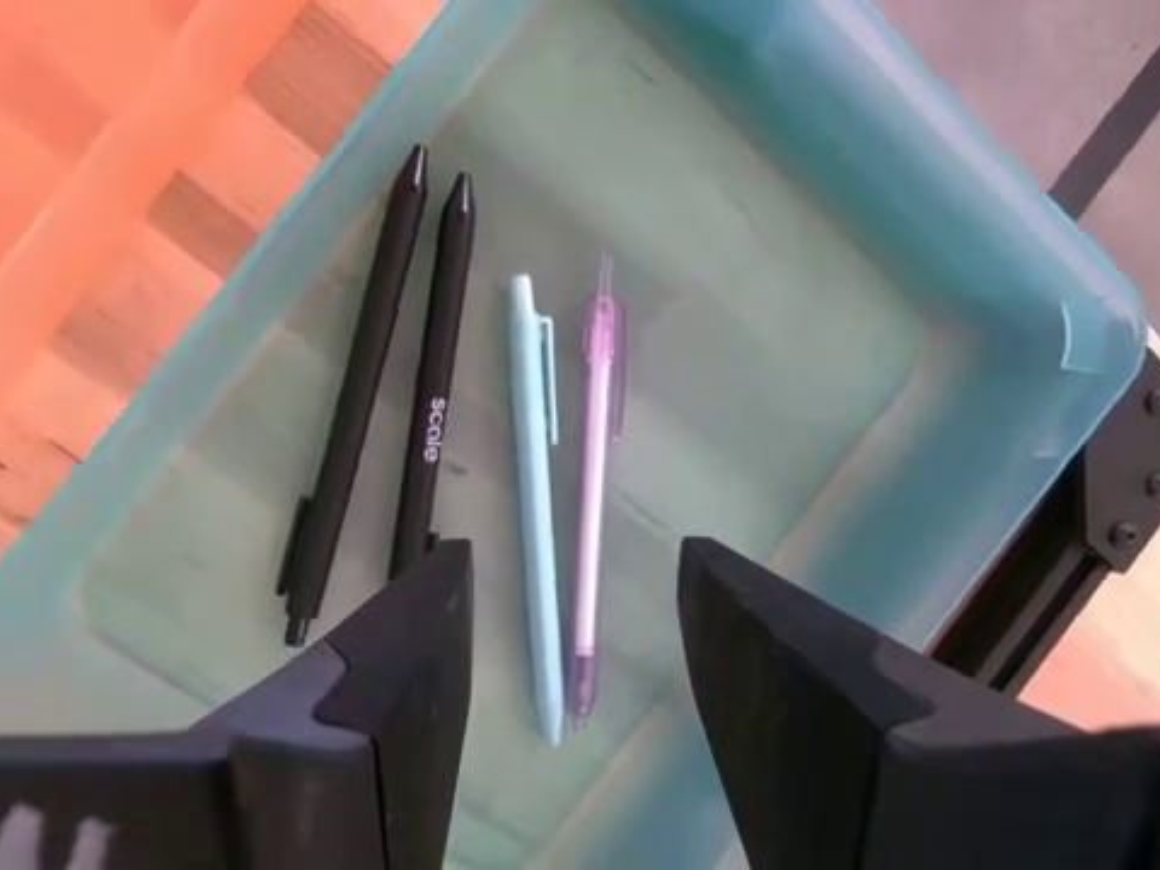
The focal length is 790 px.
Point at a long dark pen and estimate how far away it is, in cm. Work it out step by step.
Position in the image: (322, 506)
Endpoints: (287, 641), (418, 146)
Size in the image = √((418 − 287)² + (641 − 146)²) = 512 px
True size ≈ 14.7 cm
Depth = focal length × true size / size in the image = 790 × 14.7 / 512 = 22.7 cm
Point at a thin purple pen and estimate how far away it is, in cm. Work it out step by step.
Position in the image: (607, 317)
Endpoints: (589, 717), (609, 260)
Size in the image = √((609 − 589)² + (717 − 260)²) = 457 px
True size ≈ 14.4 cm
Depth = focal length × true size / size in the image = 790 × 14.4 / 457 = 24.9 cm
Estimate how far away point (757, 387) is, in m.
0.25
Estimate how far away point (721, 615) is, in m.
0.09
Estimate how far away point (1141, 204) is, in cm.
121.9
